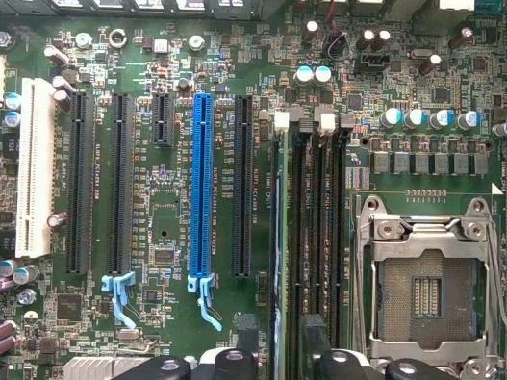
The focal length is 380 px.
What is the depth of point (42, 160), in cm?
18.8
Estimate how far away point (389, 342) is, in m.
0.193
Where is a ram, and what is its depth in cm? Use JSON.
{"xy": [283, 239], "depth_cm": 19.0}
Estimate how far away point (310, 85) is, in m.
0.201
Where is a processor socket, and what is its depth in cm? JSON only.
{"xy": [429, 287], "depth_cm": 19.7}
